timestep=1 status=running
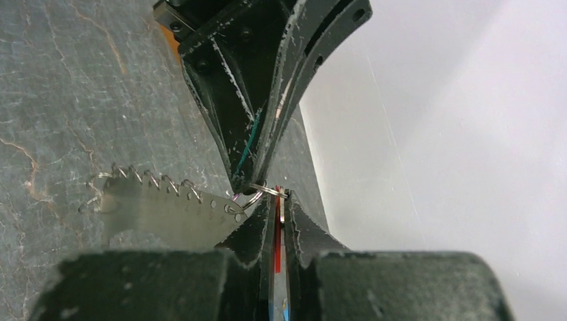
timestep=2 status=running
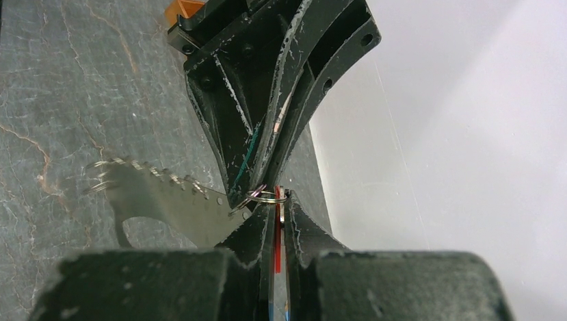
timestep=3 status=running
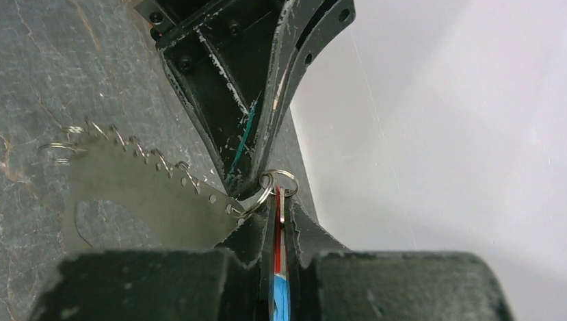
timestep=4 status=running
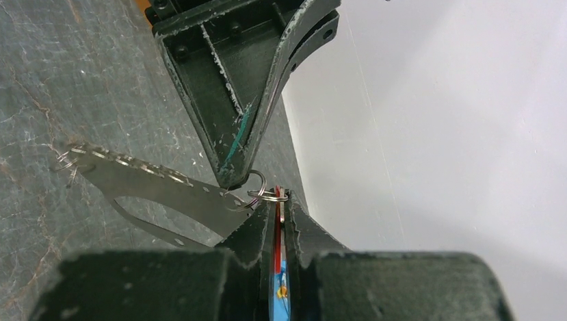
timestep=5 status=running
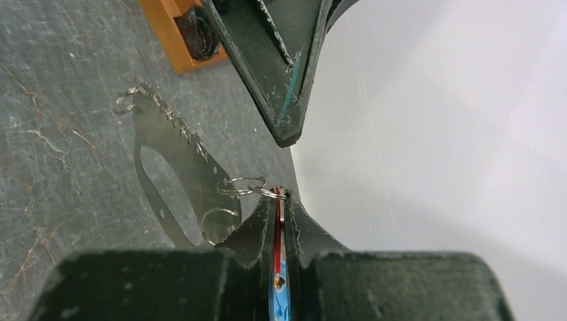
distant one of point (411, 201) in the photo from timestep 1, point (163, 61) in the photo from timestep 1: point (411, 201) in the photo from timestep 1
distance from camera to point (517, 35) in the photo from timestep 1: 63 cm
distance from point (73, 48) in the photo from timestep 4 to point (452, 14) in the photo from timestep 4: 75 cm
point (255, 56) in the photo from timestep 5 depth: 15 cm
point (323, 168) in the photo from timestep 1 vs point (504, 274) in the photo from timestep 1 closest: point (504, 274) in the photo from timestep 1
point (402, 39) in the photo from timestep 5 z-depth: 72 cm
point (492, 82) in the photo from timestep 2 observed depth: 66 cm
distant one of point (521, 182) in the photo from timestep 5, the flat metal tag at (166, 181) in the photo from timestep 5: point (521, 182) in the photo from timestep 5
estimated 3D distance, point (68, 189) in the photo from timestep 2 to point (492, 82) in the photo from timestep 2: 83 cm
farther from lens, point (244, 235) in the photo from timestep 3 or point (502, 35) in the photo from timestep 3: point (502, 35) in the photo from timestep 3
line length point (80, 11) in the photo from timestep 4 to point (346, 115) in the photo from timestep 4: 61 cm
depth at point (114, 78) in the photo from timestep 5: 45 cm
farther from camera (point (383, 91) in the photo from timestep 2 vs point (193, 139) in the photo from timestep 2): point (383, 91) in the photo from timestep 2
